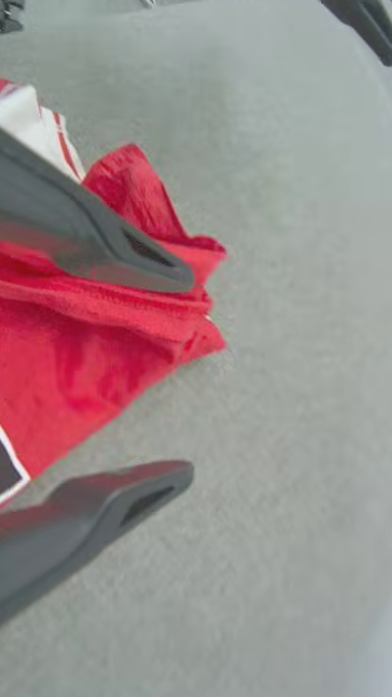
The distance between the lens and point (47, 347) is 20 cm.
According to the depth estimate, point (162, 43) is 30 cm from the camera.
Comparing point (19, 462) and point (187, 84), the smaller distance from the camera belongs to point (19, 462).
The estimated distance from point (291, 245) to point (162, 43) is 16 cm.
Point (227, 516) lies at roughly 23 cm from the camera.
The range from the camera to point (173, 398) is 23 cm.
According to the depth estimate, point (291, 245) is 30 cm from the camera.
